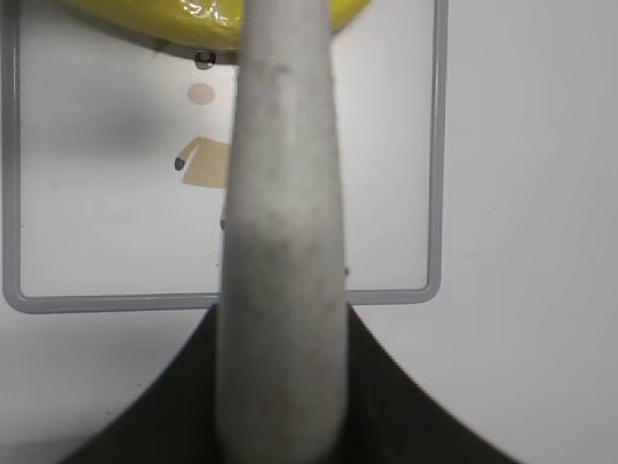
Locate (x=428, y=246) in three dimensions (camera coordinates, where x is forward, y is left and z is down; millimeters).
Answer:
(314, -65, 8)

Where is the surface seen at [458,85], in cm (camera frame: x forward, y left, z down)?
(31.6, -8.2, -8.0)

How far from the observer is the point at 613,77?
333mm

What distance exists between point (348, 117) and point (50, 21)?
15.4cm

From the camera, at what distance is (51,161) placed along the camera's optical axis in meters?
0.273

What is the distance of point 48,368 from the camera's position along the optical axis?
0.923 ft

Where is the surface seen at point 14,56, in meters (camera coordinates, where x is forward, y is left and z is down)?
(0.269, 0.141, -0.084)

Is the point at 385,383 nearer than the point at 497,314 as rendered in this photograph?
Yes

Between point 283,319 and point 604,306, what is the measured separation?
31.4cm

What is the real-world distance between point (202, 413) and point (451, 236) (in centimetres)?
25.8

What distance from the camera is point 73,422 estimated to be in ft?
0.935

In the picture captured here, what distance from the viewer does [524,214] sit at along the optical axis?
32.8 cm

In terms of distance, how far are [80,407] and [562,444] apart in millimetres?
270

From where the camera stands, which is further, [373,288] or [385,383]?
[373,288]

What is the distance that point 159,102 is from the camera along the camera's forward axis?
282 millimetres

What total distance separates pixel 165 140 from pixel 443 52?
156 mm

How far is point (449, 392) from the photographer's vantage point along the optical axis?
324 millimetres

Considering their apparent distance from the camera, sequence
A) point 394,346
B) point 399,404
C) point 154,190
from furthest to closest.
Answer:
point 394,346 > point 154,190 > point 399,404

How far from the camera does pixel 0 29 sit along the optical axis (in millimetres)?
269

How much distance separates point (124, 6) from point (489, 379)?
10.69 inches

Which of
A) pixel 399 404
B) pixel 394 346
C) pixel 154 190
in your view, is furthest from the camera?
pixel 394 346

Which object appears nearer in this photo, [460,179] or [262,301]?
[262,301]

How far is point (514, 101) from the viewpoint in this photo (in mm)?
323
